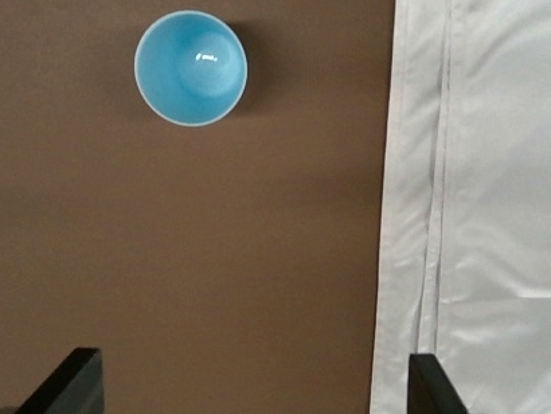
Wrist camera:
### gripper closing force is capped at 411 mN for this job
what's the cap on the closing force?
411 mN

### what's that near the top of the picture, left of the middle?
it's a round light blue cup or small bowl, seen from above.

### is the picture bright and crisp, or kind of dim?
it's a bit dim and slightly soft, but everything is still easy to make out.

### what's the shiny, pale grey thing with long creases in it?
a piece of satiny fabric

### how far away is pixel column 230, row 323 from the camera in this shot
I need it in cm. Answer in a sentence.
It's roughly 50 centimeters from the lens.

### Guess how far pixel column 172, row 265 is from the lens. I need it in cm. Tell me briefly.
Estimated at 48 centimeters.

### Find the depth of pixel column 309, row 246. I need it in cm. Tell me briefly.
Maybe 47 centimeters.

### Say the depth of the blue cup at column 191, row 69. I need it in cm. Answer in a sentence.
It's 43 centimeters away.

